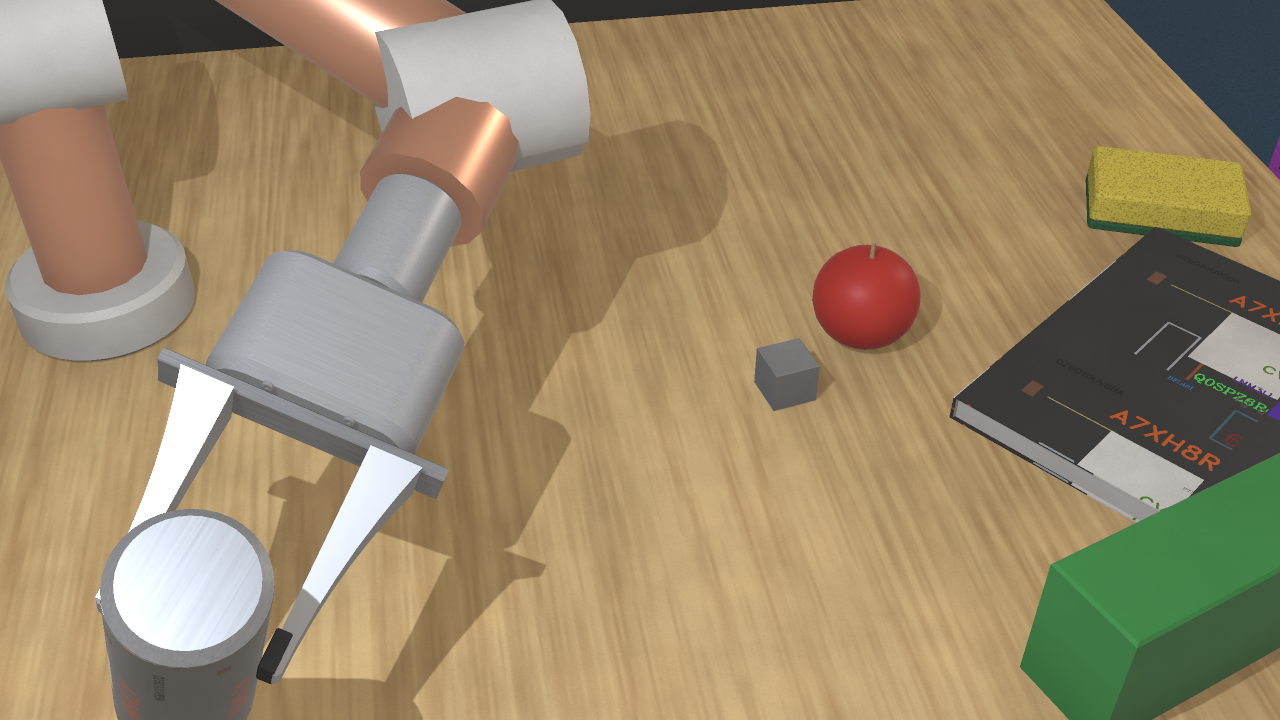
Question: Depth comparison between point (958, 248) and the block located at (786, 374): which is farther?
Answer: Point (958, 248), it's more distant.

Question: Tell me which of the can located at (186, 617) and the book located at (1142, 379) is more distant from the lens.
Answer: Looks like the book.

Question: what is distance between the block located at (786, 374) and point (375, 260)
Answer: Straight line: 261mm.

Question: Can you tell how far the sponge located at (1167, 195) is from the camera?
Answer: Approximately 868mm.

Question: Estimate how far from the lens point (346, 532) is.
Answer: 515mm from the camera.

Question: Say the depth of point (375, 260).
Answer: Roughly 562mm.

